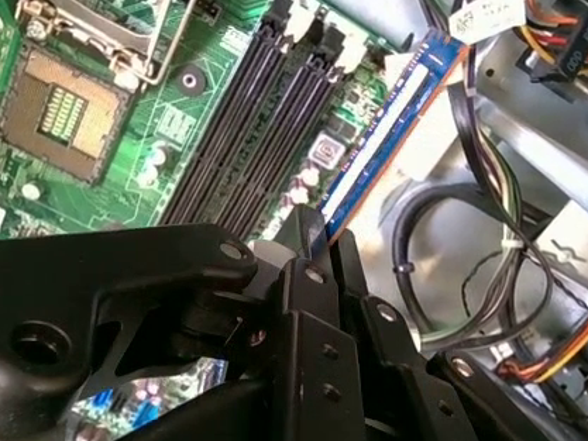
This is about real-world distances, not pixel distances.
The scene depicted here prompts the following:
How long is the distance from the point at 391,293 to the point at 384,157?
0.420 feet

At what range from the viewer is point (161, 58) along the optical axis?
20.9 centimetres

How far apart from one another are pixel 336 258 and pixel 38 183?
14.9 cm

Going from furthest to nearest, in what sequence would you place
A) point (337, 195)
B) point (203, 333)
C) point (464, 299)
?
1. point (464, 299)
2. point (337, 195)
3. point (203, 333)

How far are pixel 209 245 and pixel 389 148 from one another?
2.51 inches

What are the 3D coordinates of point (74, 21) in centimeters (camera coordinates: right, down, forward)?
(-7.8, -7.0, 20.1)

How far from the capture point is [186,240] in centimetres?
10.6

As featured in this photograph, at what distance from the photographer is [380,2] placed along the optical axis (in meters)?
0.21

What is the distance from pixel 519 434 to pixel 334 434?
0.04 meters

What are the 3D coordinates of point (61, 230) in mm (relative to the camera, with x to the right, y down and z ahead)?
(-101, 4, 241)

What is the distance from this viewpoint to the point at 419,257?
0.847 feet

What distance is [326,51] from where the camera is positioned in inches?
7.64

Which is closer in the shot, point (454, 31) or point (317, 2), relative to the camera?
point (454, 31)

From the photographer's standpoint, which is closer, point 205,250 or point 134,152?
point 205,250

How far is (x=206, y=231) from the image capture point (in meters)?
0.11

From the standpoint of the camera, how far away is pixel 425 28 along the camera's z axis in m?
0.21

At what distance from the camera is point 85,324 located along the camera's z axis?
2.90 inches
